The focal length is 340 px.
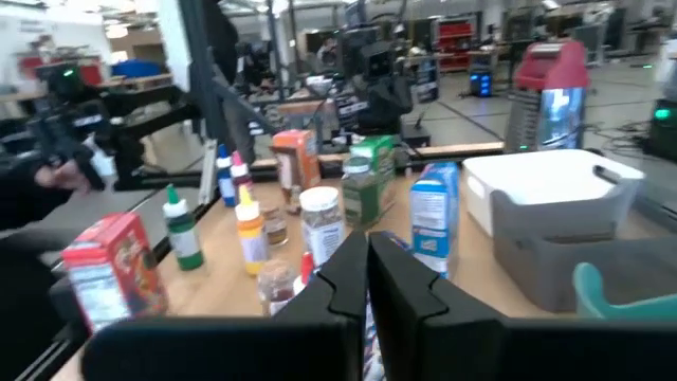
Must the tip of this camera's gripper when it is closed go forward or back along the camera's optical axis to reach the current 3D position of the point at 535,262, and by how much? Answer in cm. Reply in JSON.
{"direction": "forward", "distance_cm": 22.0}

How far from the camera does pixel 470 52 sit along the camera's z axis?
14.430 feet

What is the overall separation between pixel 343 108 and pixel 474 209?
26.3 centimetres

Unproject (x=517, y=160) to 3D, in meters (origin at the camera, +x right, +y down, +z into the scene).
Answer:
(0.291, -0.046, 0.555)

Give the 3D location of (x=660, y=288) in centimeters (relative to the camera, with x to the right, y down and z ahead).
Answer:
(29.9, 9.2, 31.7)

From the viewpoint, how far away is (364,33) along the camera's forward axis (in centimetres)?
59.9

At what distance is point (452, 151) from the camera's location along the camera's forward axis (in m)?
0.817

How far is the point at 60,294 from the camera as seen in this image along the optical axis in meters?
0.364

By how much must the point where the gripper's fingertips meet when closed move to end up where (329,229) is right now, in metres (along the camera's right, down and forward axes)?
(-0.020, 0.028, 0.296)

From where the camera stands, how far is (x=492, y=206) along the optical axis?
0.423 meters

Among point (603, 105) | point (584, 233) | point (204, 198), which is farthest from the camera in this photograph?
point (603, 105)

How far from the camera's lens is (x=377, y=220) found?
21.73 inches

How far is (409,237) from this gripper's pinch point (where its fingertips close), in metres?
0.411

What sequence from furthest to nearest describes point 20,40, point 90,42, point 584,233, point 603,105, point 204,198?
point 603,105, point 90,42, point 20,40, point 204,198, point 584,233

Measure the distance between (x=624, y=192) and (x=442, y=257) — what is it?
0.266 metres

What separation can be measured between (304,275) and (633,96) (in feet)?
16.550

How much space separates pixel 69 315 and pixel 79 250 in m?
0.128

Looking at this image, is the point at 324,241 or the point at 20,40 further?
the point at 20,40

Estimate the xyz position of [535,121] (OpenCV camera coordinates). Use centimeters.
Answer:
(34.1, -11.7, 58.9)

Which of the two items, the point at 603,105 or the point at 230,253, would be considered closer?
the point at 230,253

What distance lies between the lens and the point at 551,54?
1.829ft

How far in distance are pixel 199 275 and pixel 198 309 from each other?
0.241ft

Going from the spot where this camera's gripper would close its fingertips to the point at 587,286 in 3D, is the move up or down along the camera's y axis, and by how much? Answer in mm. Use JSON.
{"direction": "down", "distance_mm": 43}

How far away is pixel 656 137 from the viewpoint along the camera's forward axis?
9.388 ft

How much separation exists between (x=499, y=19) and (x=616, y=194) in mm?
4609

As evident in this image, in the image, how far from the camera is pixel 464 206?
1.904 feet

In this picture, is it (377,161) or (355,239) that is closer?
(355,239)
